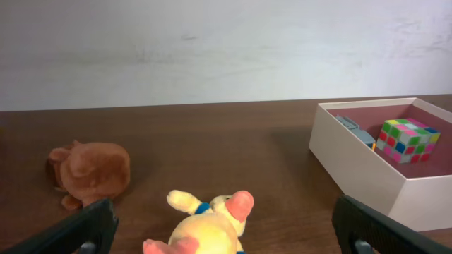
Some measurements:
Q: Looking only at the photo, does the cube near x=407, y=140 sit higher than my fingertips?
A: yes
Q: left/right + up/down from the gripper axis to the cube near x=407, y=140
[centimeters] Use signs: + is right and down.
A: [29.0, 10.8]
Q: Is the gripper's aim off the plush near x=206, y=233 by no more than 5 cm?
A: no
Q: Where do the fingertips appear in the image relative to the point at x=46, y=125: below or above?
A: below
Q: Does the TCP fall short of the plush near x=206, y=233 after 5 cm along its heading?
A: yes
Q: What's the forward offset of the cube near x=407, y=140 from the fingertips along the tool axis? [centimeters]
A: 24.9
